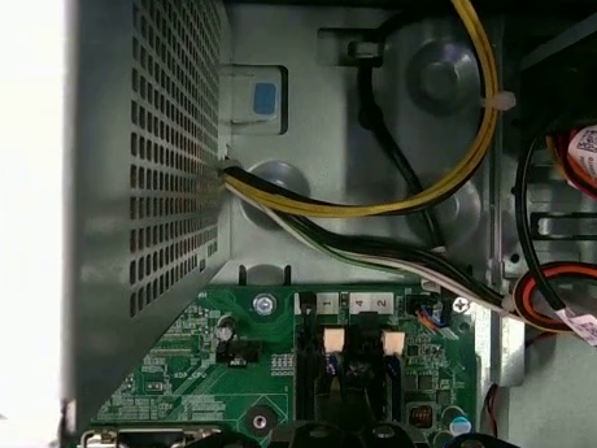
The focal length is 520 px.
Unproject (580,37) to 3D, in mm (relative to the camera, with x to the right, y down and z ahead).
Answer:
(87, -58, 153)

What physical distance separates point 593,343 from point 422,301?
2.62 inches

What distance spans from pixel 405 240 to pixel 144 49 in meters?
0.147

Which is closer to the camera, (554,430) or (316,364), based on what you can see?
(316,364)

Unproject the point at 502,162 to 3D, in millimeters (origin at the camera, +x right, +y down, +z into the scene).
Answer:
(80, -24, 198)

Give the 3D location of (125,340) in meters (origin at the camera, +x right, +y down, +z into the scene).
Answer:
(-0.021, 0.014, 0.064)

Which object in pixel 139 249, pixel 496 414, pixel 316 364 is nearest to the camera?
pixel 139 249

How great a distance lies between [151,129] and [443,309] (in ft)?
0.474

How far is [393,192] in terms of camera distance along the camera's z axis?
0.656ft

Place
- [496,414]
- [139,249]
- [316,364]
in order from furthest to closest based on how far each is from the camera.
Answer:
1. [496,414]
2. [316,364]
3. [139,249]

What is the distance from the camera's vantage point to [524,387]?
0.212 metres

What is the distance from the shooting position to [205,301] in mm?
190

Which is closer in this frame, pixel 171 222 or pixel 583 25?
pixel 171 222

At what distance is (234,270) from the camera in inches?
7.79

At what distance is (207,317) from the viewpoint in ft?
0.624

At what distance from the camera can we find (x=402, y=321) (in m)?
0.193

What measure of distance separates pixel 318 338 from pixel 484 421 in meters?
0.079

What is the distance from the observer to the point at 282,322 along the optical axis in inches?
7.54

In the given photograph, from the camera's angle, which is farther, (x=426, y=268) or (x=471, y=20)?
(x=426, y=268)

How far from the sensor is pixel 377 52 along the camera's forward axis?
0.193m

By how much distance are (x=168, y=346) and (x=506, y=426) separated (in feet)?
0.454

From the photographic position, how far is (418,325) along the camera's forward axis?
19.3 cm

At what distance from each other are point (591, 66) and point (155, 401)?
0.183 m
